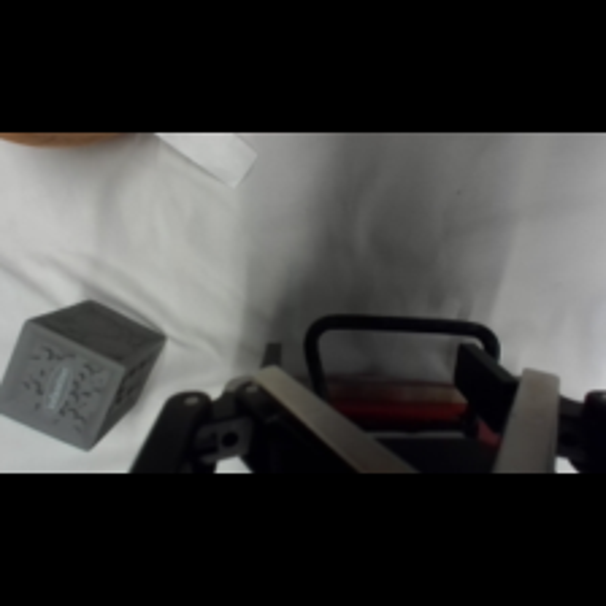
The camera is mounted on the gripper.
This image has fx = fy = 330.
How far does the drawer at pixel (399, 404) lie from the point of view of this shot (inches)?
I'd say 8.2in.

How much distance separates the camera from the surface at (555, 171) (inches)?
It's roughly 7.8in from the lens.

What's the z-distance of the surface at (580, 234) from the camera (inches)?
That's 8.1in.

